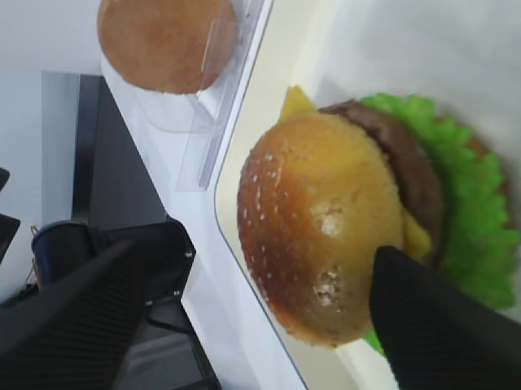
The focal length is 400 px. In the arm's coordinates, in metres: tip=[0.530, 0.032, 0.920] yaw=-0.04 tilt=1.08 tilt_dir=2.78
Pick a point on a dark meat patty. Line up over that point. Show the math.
Dark meat patty: pixel (411, 166)
Spot straight below the gripper: (313, 255)
Offset right in the image ≈ 0.009 m
Offset up in the image ≈ 0.029 m
Image right, in the arm's axes = (cos(yaw), sin(yaw)) = (cos(-0.04), sin(-0.04)) = (0.999, -0.040)
Image up, in the arm's axes = (-sin(yaw), cos(yaw)) = (0.040, 0.999)
Move = offset right × image right + offset up × image up = 0.009 × (0.999, -0.040) + 0.029 × (0.040, 0.999) = (0.010, 0.029) m
New position = tip + move = (0.530, 0.032) + (0.010, 0.029) = (0.540, 0.061) m
Length of the move = √(0.010² + 0.029²) = 0.031 m
Lined up already (within 0.02 m)? 0.031 ≥ 0.02, so no
